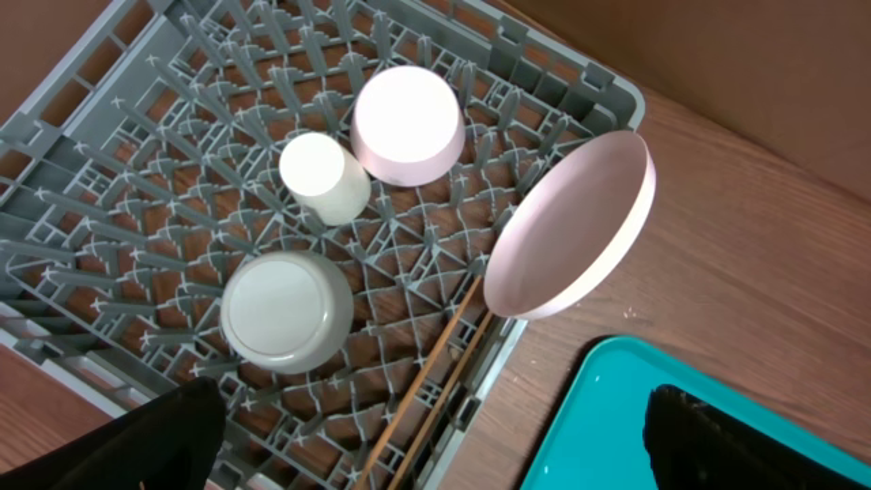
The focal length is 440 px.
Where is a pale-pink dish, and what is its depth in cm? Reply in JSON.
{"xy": [410, 125], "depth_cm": 41.3}
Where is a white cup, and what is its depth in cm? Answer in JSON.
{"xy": [324, 178], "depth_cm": 37.9}
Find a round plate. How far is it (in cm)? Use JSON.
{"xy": [572, 225], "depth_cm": 39.3}
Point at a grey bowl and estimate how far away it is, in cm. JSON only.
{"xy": [287, 312], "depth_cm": 37.5}
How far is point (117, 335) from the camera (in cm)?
44.9
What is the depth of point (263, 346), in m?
0.370
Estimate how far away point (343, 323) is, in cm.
40.1
